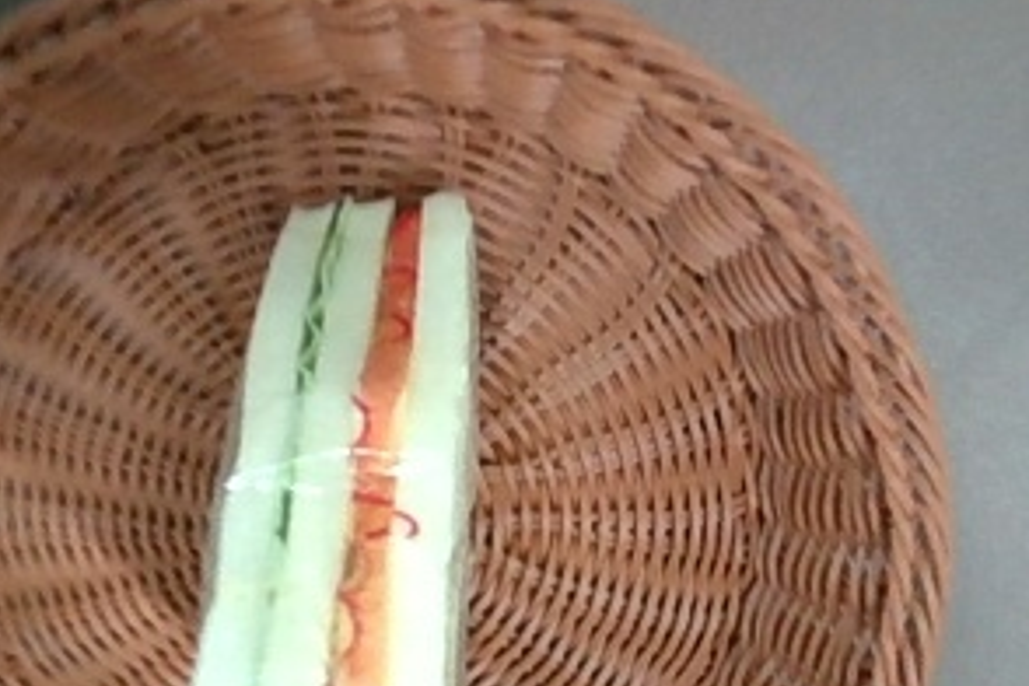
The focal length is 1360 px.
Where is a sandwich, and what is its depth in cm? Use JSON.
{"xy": [341, 523], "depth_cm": 27.4}
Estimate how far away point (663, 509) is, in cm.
35.8
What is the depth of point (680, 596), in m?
0.363
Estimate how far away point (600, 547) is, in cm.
35.4
